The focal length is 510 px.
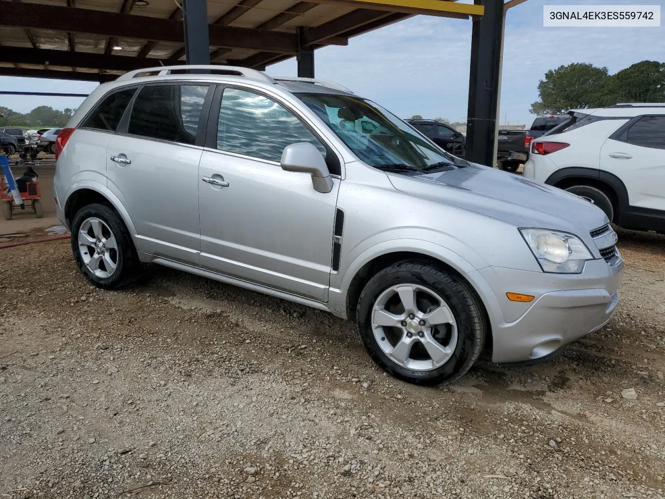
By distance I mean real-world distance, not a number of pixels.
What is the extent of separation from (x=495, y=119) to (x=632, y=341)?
203 inches

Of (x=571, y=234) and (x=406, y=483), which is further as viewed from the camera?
(x=571, y=234)

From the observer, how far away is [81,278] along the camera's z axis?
477cm

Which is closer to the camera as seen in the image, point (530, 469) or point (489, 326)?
point (530, 469)

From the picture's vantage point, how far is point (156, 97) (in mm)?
4047

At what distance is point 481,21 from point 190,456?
755 cm

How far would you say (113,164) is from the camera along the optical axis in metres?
4.10

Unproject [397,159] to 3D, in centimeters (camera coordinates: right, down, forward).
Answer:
(43, -60, 341)

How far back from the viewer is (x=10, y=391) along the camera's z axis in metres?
2.90

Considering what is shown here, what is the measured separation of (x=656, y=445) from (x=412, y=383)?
1233 mm

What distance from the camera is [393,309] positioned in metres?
3.08

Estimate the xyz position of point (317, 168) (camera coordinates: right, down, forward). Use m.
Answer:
(-0.09, -0.48, 3.02)

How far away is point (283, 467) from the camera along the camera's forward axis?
7.66 feet

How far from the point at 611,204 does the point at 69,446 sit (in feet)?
20.0

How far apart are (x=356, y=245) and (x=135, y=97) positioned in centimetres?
241

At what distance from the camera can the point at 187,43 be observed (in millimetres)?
5902

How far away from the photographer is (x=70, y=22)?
10633 millimetres

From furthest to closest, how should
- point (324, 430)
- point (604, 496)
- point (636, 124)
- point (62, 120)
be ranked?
point (62, 120), point (636, 124), point (324, 430), point (604, 496)

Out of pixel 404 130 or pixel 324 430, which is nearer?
pixel 324 430

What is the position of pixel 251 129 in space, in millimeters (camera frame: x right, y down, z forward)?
(-563, -832, 3547)

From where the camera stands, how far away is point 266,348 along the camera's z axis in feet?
11.5

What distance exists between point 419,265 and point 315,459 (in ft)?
3.80

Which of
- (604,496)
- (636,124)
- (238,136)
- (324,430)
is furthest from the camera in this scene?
(636,124)
